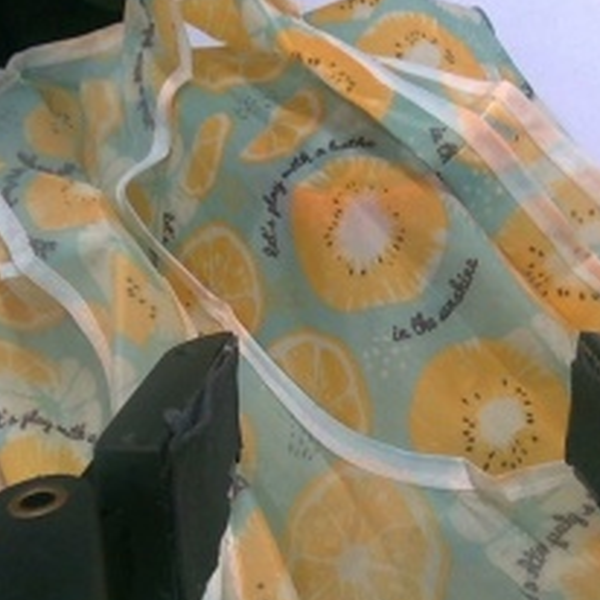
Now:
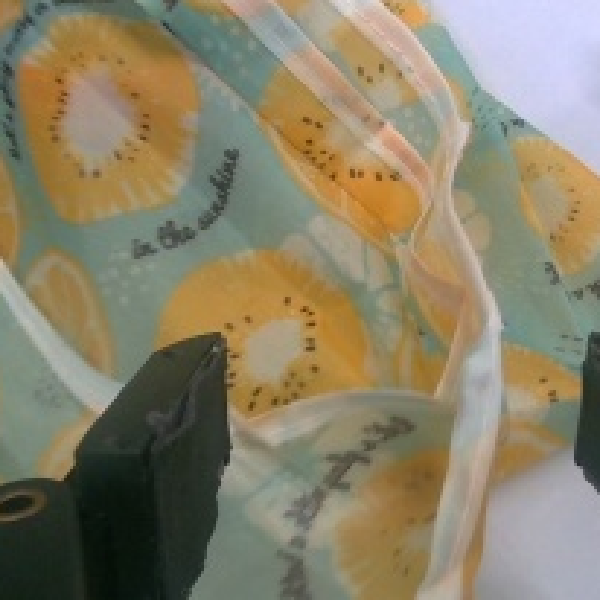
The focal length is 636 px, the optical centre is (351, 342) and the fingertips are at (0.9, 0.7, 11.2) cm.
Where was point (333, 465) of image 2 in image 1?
[557, 524]
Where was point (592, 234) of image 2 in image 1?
out of view
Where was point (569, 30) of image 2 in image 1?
out of view
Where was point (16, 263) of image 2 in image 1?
[257, 336]
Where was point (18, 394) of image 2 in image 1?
[274, 447]
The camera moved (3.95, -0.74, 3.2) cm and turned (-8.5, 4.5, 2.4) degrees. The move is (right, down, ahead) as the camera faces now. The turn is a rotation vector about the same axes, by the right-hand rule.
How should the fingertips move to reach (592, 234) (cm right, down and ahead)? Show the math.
In image 1: out of view, so can't triangulate
Depth ≈ 18.1 cm
Right of the camera = (x - centre x) * depth / focal length = (592 - 351) * 18.1 / 636 = 6.9 cm
Down from the camera = (y - centre y) * depth / focal length = (234 - 342) * 18.1 / 636 = -3.1 cm
Offset = (right, down, depth) - fingertips = (6.9, -3.1, 18.1) - (0.9, 0.7, 11.2) = (6.0, -3.8, 6.9) cm
Is that point where the fingertips would close? no
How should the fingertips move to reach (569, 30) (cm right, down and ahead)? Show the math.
In image 1: out of view, so can't triangulate
Depth ≈ 24.8 cm
Right of the camera ≈ 8.6 cm
Down from the camera ≈ -12.3 cm
Offset = (right, down, depth) - fingertips = (8.6, -12.3, 24.8) - (0.9, 0.7, 11.2) = (7.7, -13.0, 13.6) cm
Is that point where the fingertips would close? no
